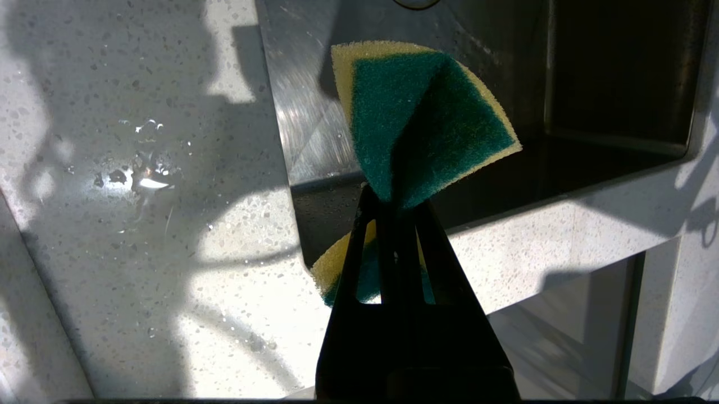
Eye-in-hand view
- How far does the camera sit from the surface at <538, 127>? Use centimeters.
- Approx. 58.8cm.
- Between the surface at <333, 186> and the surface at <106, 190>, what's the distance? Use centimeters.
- Approx. 29.4cm.
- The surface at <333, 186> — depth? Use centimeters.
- Approx. 48.7cm.
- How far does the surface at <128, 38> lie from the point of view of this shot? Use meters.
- Approx. 0.204m.
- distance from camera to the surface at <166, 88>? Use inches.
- Approx. 8.5in.
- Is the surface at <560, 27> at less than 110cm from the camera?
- Yes.
